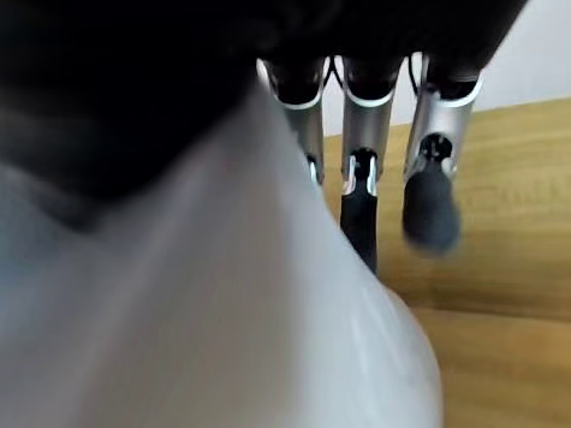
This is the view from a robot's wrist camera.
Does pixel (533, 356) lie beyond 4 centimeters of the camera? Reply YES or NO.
YES.
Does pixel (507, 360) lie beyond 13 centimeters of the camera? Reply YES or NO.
NO.
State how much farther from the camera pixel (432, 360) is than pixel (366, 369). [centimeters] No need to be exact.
2
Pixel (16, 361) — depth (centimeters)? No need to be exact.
5
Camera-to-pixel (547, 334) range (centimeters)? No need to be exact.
8
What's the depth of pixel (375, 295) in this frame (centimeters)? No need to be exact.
7
